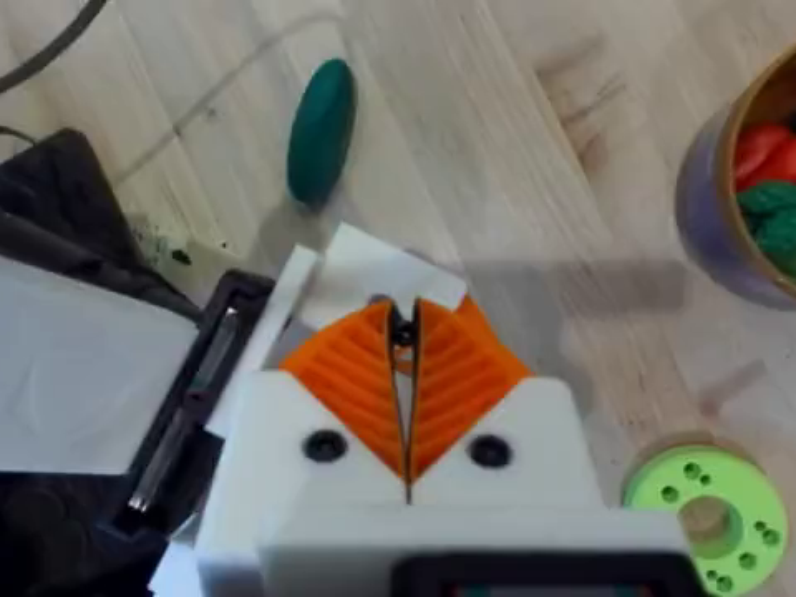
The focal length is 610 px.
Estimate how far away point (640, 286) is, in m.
0.38
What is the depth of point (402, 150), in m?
0.39
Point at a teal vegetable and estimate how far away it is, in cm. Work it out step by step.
Location: (320, 138)
Endpoints: (306, 205), (336, 58)
Apparent span = sqrt((336 - 306)^2 + (205 - 58)^2) = 150 px
Real span ≈ 9.2 cm
Depth = focal length * real span / apparent span = 610 * 9.2 / 150 = 37.4 cm
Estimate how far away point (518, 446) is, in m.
0.14
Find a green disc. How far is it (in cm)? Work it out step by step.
Location: (692, 473)
Endpoints: (659, 454), (772, 569)
Apparent span = sqrt((772 - 659)^2 + (569 - 454)^2) = 161 px
Real span ≈ 8.9 cm
Depth = focal length * real span / apparent span = 610 * 8.9 / 161 = 33.7 cm
